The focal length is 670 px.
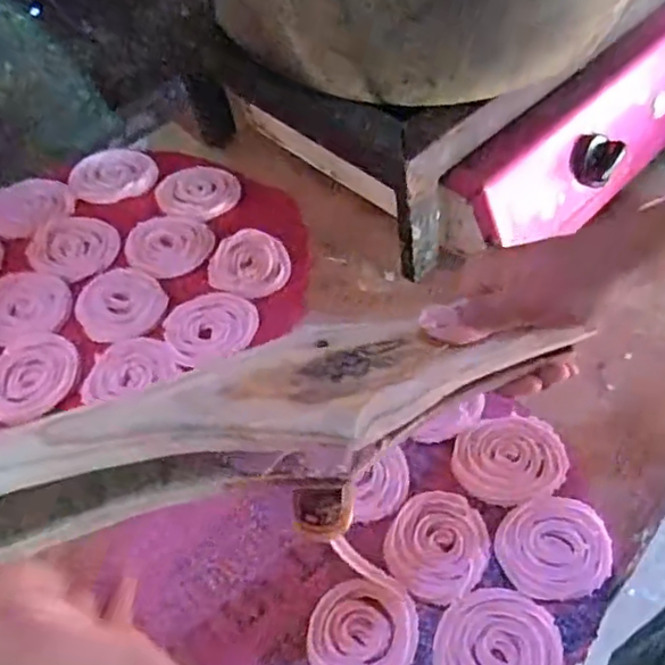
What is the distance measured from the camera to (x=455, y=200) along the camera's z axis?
570mm

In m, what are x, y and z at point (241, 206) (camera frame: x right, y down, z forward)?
(-0.084, -0.125, 0.702)

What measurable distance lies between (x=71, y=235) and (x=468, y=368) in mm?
487

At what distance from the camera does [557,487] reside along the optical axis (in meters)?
0.467

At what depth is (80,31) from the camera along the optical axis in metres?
0.908

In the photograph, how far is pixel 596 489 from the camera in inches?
18.44

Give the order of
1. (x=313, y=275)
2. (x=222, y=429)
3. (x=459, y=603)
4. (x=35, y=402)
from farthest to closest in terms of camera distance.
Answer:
(x=313, y=275) → (x=35, y=402) → (x=459, y=603) → (x=222, y=429)

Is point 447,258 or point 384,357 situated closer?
point 384,357

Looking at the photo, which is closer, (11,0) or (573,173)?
(573,173)

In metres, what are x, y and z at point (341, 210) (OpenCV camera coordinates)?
(0.014, -0.122, 0.694)

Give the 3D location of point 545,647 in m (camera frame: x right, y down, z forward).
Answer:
(0.134, 0.198, 0.400)

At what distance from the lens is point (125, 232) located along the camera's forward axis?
683 millimetres

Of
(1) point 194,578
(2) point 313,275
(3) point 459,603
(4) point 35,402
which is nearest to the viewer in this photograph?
(3) point 459,603

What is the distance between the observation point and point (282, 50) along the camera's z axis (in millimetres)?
512

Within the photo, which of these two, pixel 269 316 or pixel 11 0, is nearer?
pixel 269 316

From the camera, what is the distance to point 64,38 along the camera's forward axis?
0.902 m

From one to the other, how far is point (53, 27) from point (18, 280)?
396mm

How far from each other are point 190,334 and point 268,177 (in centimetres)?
23.4

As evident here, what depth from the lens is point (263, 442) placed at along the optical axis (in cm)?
29.1

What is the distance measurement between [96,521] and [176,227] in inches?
16.64

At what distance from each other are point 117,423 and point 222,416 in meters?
0.039

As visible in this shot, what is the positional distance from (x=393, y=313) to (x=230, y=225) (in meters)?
0.198

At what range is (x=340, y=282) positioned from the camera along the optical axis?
62.9 centimetres
